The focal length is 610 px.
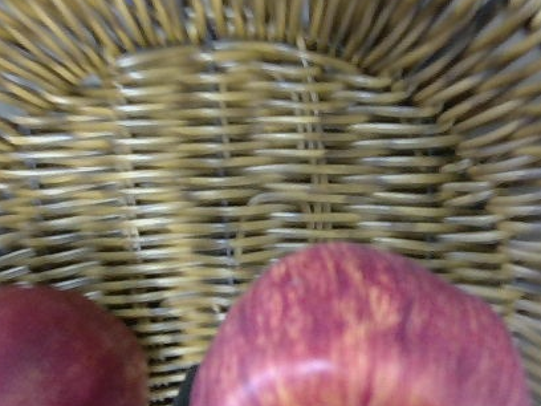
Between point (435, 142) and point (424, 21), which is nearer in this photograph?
point (424, 21)

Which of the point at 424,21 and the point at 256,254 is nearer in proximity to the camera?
the point at 424,21

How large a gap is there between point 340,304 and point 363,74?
0.118 metres

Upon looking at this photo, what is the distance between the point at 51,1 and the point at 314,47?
0.267ft

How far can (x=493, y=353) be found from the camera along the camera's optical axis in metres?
0.099

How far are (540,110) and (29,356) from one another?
15.8 centimetres

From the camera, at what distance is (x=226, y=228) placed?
0.702 feet

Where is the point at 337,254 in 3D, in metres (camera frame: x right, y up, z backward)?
(0.012, -0.009, -0.111)

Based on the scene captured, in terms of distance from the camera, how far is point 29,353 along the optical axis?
16.5 cm

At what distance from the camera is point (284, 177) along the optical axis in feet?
0.690

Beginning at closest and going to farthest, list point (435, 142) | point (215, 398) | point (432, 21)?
point (215, 398)
point (432, 21)
point (435, 142)

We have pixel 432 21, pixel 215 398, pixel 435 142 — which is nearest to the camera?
pixel 215 398

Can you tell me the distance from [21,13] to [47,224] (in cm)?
7.3

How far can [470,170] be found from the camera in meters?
0.200

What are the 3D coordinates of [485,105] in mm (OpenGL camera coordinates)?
(65, 30, -185)

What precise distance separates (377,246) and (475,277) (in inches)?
1.37

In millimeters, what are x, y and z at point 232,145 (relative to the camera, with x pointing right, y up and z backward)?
(-13, 20, -208)

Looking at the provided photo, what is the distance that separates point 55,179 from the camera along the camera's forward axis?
0.212 metres

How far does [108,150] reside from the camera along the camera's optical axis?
210 mm

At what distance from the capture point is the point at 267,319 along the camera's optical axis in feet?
0.333

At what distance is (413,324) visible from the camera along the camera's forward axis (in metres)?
0.097

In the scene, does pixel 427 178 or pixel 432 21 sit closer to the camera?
pixel 432 21

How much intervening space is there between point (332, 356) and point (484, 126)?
0.402 ft
